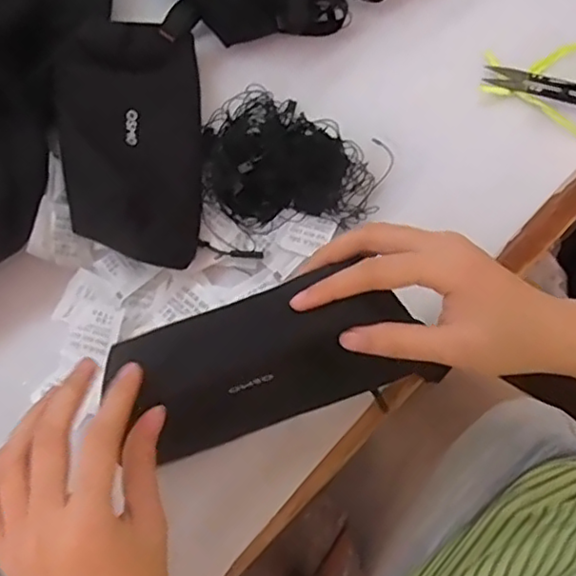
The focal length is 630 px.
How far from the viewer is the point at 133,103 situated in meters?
0.441

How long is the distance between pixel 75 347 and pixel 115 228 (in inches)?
3.38

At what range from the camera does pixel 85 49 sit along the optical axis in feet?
1.429

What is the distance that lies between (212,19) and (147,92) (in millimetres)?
93

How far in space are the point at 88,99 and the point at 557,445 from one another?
432 millimetres

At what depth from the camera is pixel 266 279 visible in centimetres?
44.2

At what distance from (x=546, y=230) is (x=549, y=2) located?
0.704ft

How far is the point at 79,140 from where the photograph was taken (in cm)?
41.0

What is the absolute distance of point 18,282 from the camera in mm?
453

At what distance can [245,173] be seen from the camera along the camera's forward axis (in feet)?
1.449

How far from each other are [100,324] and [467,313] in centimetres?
24.0

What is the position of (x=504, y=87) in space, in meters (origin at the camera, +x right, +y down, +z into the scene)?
(0.170, -0.158, 0.487)

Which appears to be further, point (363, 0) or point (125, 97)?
point (363, 0)

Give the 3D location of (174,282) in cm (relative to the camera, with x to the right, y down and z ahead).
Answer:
(-7.9, -0.4, 44.0)

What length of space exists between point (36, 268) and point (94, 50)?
0.161 meters

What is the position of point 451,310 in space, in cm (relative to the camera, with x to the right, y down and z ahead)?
(8.6, 1.2, 32.9)

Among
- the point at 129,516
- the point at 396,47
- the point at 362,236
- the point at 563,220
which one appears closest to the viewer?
the point at 129,516

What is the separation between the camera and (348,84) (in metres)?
0.533

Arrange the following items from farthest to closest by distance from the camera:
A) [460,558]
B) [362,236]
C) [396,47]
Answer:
[396,47]
[460,558]
[362,236]

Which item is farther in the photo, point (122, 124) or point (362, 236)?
point (122, 124)

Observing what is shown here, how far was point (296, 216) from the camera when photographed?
1.457ft

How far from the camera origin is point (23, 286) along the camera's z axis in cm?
45.4

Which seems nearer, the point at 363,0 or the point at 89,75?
the point at 89,75
